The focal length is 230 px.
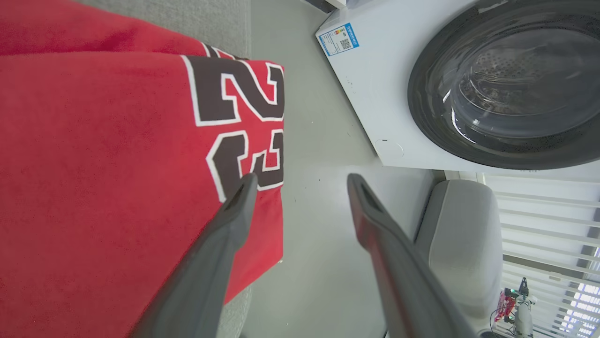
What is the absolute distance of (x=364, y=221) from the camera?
0.082 meters

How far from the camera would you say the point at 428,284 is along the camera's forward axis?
57 mm

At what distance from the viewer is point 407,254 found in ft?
0.217

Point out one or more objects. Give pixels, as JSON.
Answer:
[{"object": "garment", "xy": [102, 169]}, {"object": "white front-loading washing machine", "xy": [468, 94]}, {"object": "grey seat", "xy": [461, 240]}]

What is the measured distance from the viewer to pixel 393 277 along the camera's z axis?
6.2 cm

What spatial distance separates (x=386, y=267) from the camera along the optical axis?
6.6cm

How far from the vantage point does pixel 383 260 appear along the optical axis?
6.8 centimetres

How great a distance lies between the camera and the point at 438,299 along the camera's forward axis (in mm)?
54

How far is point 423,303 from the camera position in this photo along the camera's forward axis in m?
0.054
